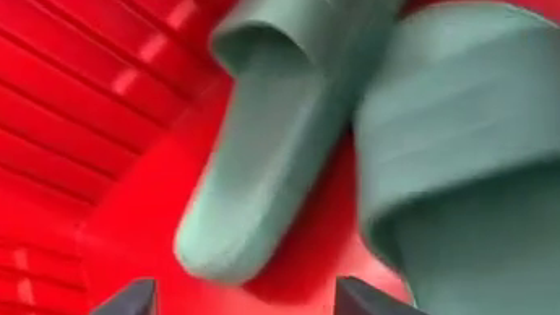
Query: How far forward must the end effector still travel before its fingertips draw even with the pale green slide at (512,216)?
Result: 8.6 centimetres
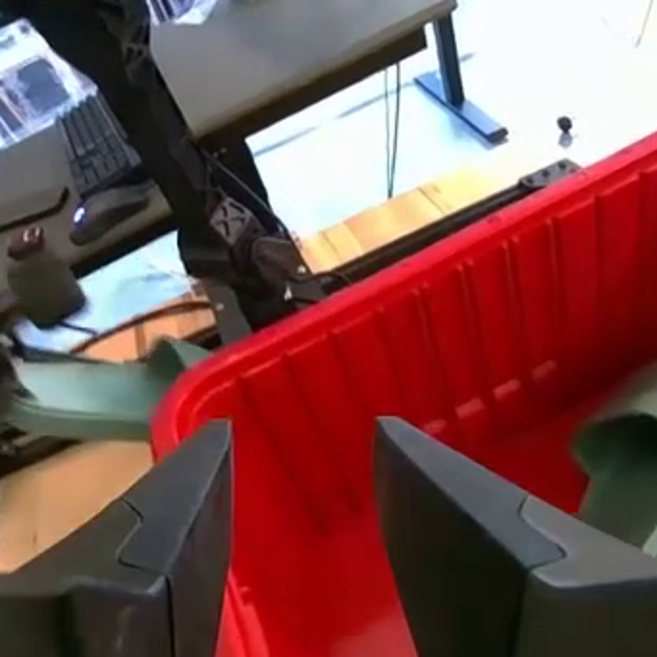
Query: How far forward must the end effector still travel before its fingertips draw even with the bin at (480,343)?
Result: 32.1 centimetres
